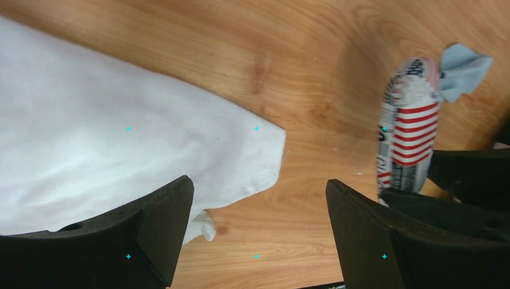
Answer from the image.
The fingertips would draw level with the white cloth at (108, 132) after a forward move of three centimetres.
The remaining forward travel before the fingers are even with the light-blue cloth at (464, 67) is twenty-one centimetres.
